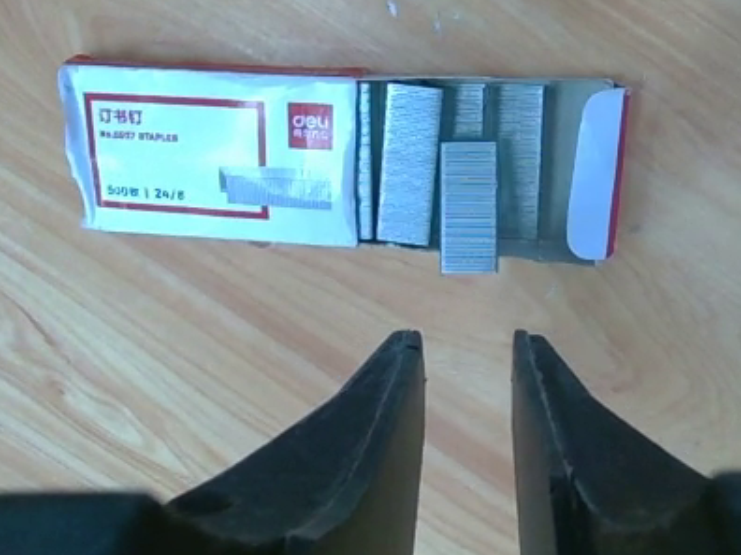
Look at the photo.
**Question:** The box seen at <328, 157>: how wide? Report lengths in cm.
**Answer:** Looks like 3.9 cm.

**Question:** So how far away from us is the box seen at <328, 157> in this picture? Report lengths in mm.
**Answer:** About 176 mm from the camera.

